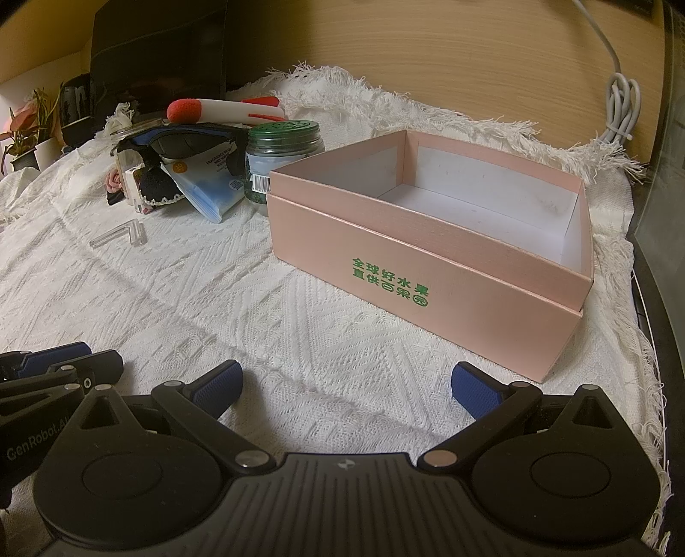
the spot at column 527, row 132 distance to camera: 29.6 cm
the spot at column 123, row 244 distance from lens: 26.2 cm
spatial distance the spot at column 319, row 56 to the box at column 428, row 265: 42.8 cm
